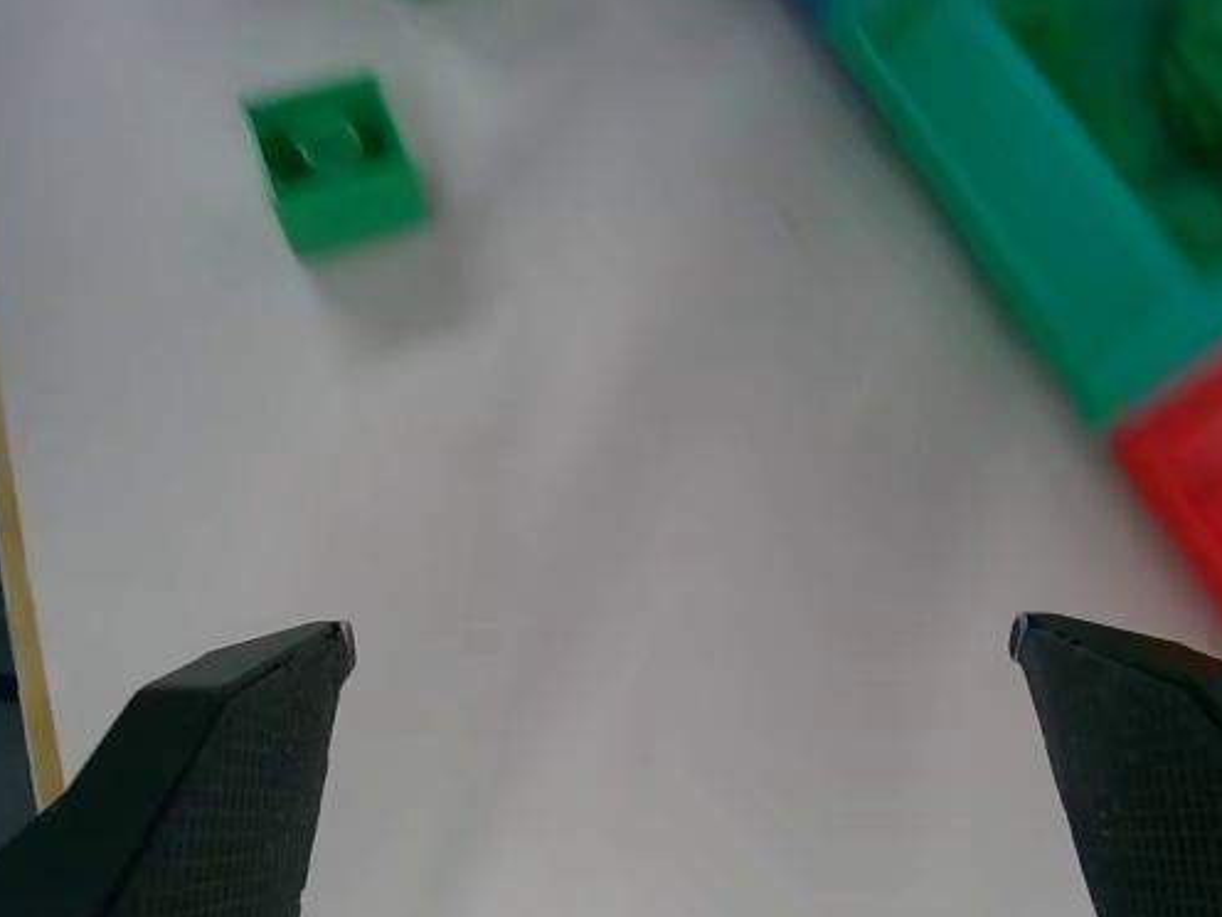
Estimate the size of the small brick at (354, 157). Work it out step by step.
Physical size ≈ 3.2 cm
Edge pixels: (270, 184), (402, 142)
Size in the image = sqrt((402 - 270)^2 + (184 - 142)^2) = 139 px
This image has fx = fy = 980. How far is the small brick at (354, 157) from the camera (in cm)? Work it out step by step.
Distance = focal length * physical size / size in the image = 980 * 3.2 / 139 = 22.6 cm
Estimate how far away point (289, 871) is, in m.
0.085
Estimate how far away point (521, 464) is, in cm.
22.1
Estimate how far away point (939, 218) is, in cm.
24.7
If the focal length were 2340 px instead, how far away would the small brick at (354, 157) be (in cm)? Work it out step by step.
Distance = focal length * physical size / size in the image = 2340 * 3.2 / 139 = 53.9 cm
